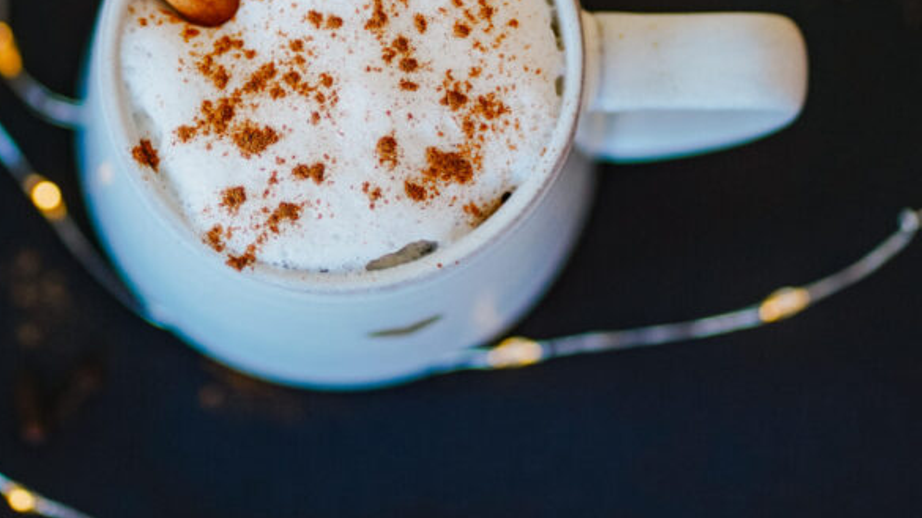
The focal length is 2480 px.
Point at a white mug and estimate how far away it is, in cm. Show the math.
Pixel: (500, 252)
Edges: (125, 276), (799, 38)
Size in pixels = √((799 − 125)² + (276 − 38)²) = 715 px
Real size ≈ 12.3 cm
Distance from the camera = focal length × real size ÷ size in pixels = 2480 × 12.3 ÷ 715 = 42.7 cm
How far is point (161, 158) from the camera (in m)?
0.410
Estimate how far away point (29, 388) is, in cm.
47.4
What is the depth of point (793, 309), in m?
0.483
